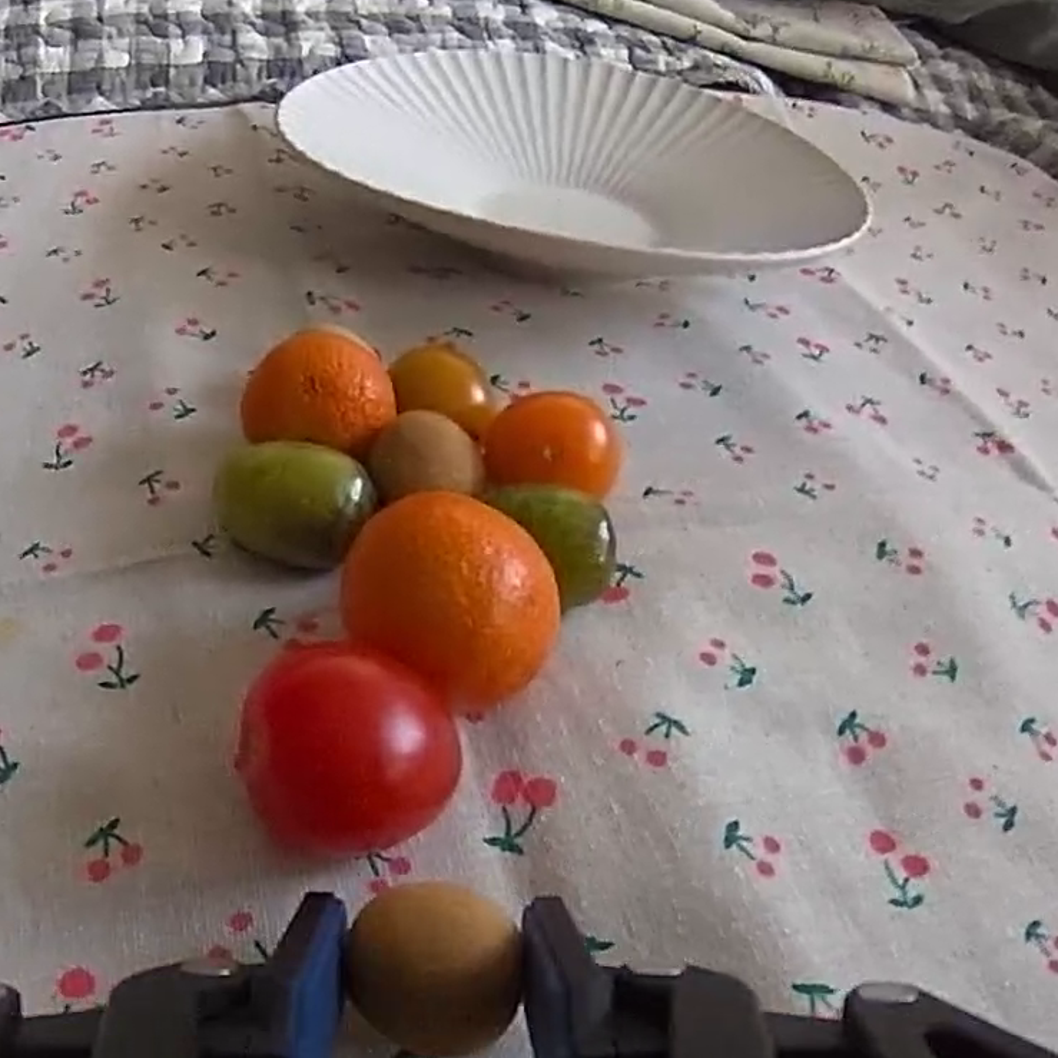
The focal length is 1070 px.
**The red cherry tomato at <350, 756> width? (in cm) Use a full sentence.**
The span of the red cherry tomato at <350, 756> from edge to edge is 3.9 cm.

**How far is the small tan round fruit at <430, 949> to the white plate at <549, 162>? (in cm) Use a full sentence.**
The distance separating the small tan round fruit at <430, 949> and the white plate at <549, 162> is roughly 36.6 cm.

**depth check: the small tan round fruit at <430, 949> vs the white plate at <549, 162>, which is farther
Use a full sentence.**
Of the small tan round fruit at <430, 949> and the white plate at <549, 162>, the more distant from the viewpoint is the white plate.

